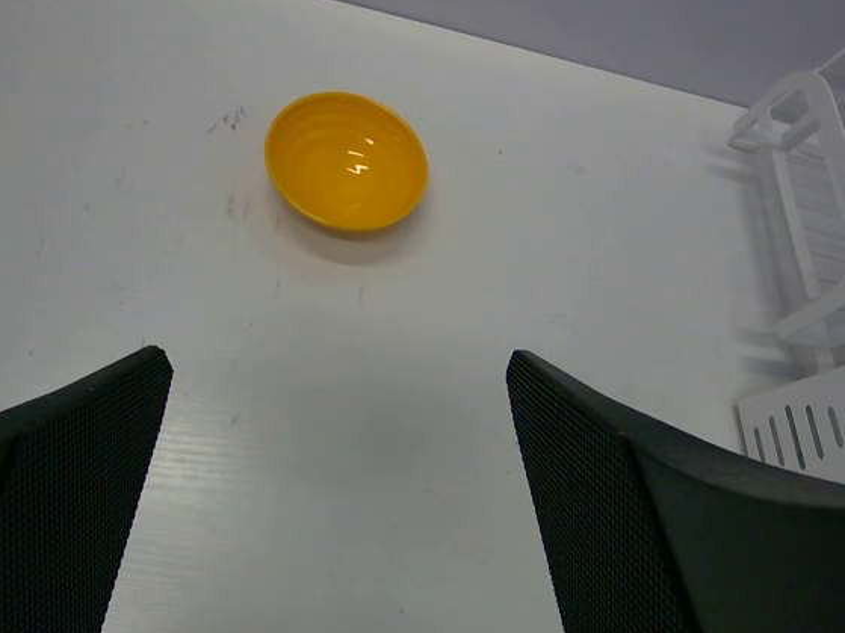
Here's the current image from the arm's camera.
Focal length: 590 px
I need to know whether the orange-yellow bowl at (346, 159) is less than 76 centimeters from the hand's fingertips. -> Yep
